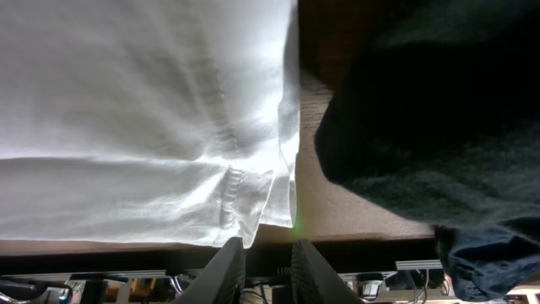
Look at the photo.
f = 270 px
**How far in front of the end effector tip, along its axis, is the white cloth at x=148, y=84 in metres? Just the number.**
0.013

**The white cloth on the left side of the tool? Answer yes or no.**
yes

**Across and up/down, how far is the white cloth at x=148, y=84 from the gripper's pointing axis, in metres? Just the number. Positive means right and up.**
-0.037, 0.055

